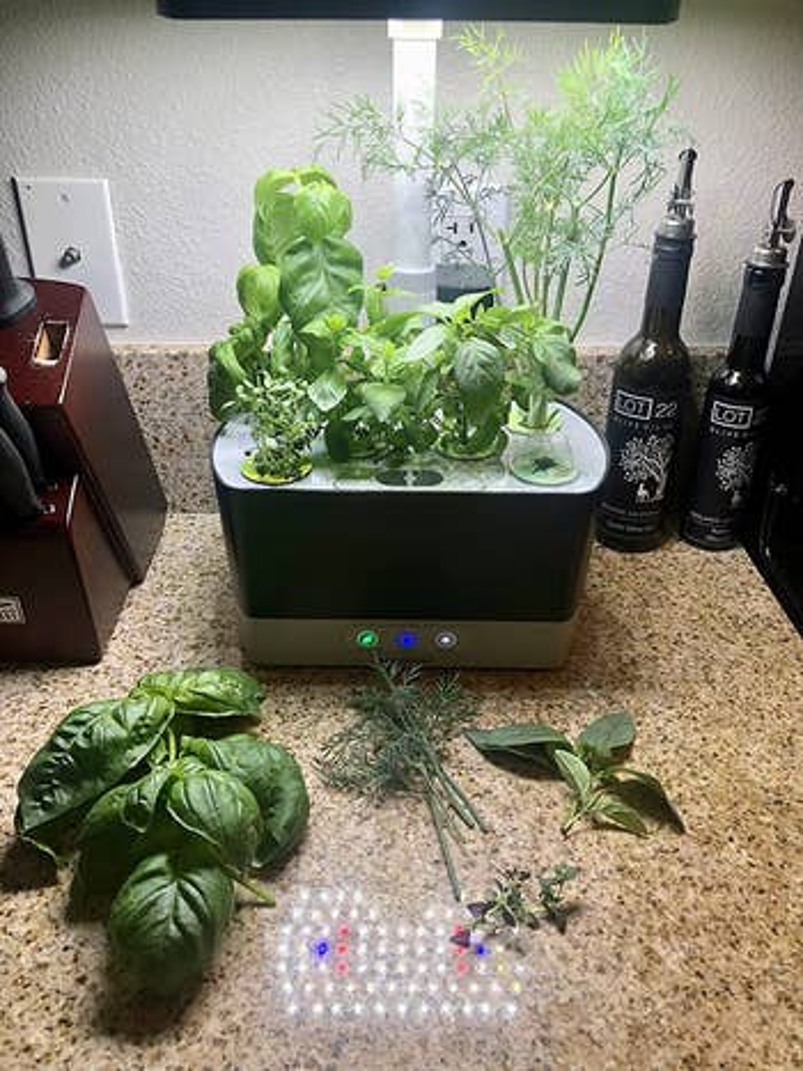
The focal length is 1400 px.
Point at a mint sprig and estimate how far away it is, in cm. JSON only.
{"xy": [588, 771], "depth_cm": 79.9}
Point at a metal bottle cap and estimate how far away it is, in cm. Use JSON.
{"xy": [680, 202], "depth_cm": 89.4}
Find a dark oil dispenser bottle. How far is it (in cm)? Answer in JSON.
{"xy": [652, 388], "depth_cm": 95.2}
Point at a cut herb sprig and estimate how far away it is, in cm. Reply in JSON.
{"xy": [407, 751], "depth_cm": 81.3}
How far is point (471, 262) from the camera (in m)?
0.944
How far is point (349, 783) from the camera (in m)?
0.802
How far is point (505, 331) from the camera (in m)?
0.813
